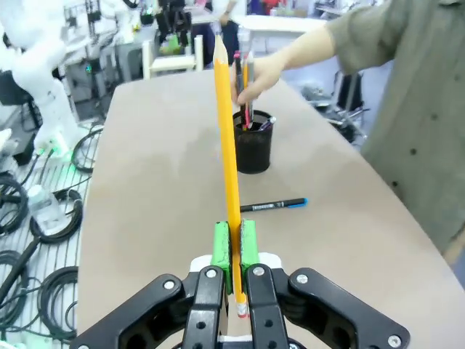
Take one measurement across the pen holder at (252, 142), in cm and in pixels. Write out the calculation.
True span ≈ 10.0 cm
Opposite edges: (253, 122), (257, 173)
Apparent span = sqrt((257 - 253)^2 + (173 - 122)^2) = 51 px
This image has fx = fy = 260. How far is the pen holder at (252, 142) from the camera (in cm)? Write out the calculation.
Distance from the camera = focal length * true span / apparent span = 260 * 10.0 / 51 = 51.0 cm
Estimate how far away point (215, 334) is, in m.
0.071
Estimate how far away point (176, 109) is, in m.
0.716
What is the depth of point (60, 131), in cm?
74.3
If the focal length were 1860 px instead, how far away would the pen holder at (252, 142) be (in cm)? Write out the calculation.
Distance from the camera = focal length * true span / apparent span = 1860 * 10.0 / 51 = 364.7 cm
